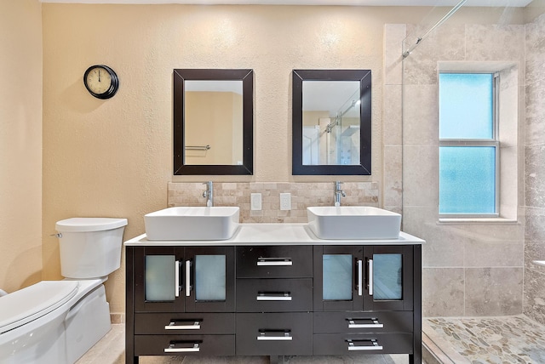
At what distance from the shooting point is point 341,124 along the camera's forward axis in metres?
1.86

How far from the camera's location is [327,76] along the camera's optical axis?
6.13 ft

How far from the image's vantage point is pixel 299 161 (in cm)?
187

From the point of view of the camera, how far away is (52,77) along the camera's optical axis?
6.13 ft

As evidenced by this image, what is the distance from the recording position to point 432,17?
1750 mm

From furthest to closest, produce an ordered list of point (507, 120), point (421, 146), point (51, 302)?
point (421, 146) → point (507, 120) → point (51, 302)

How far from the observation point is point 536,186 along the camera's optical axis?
1.36 meters

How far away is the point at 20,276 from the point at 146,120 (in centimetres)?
138

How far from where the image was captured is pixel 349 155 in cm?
188

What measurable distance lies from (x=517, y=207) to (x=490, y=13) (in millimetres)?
1126

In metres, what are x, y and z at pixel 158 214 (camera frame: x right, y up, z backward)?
(-0.67, -0.19, -1.50)

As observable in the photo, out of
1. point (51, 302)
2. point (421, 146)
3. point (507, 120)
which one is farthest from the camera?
point (421, 146)

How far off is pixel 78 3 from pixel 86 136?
3.22ft

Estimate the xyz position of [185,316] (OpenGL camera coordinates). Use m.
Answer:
(-0.47, -0.73, -1.37)

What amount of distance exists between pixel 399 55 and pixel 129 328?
2.48m

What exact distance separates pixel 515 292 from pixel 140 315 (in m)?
2.16

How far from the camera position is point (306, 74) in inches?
73.3

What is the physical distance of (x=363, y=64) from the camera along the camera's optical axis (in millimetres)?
1896

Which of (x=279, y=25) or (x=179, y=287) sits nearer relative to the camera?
(x=179, y=287)

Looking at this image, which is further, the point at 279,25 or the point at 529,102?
the point at 279,25

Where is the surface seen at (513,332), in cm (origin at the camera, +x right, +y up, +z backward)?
(135, -84, -142)

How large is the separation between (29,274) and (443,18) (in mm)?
3338

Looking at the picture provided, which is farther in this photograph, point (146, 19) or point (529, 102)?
point (146, 19)
